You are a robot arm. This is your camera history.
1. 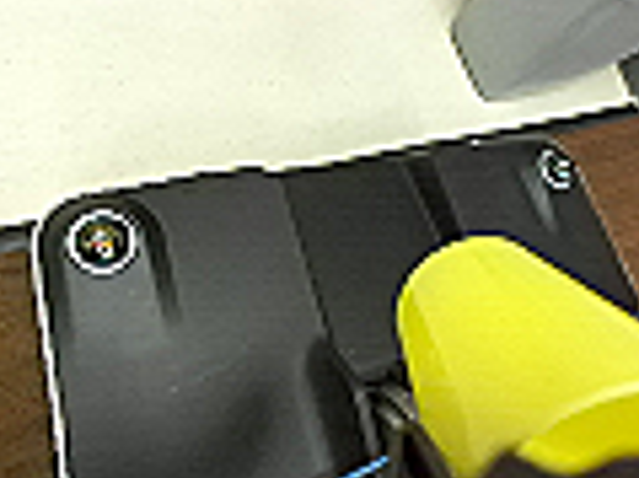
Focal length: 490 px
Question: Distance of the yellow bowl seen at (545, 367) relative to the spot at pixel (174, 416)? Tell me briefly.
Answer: Around 364 millimeters.

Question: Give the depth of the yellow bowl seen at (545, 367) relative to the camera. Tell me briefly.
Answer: Roughly 114 millimeters from the viewpoint.

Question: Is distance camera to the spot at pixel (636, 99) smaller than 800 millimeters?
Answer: Nope

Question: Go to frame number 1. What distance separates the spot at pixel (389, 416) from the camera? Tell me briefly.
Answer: Maybe 381 millimeters.

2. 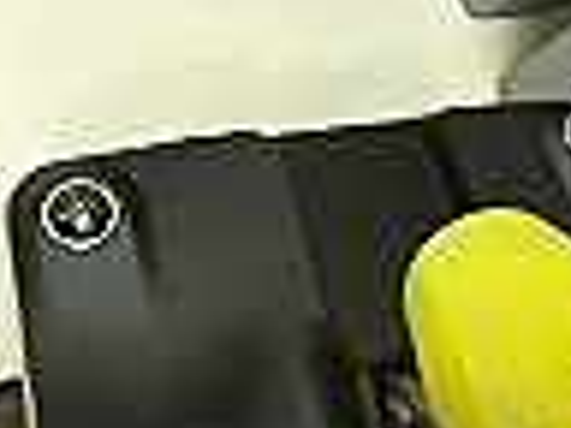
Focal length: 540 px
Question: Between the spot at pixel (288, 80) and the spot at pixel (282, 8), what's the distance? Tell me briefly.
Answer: Somewhere around 137 millimeters.

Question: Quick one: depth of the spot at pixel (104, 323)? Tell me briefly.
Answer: I'd say 431 millimeters.

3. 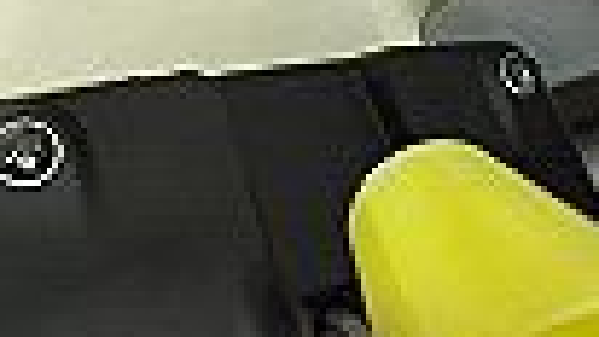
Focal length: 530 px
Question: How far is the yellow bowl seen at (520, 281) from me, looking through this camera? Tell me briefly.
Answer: It's 132 millimeters away.

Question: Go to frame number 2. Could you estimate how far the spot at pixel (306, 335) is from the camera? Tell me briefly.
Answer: Approximately 445 millimeters.

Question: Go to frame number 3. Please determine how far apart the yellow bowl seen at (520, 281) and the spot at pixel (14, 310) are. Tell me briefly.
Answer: It comes to 382 millimeters.

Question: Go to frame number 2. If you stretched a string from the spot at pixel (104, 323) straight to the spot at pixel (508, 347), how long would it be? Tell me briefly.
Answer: It comes to 360 millimeters.

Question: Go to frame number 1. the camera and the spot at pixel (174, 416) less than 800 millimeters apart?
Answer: Yep

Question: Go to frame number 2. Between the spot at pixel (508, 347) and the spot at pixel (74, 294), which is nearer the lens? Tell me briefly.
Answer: It's the spot at pixel (508, 347).

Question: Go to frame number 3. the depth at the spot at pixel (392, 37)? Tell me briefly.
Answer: 958 millimeters.

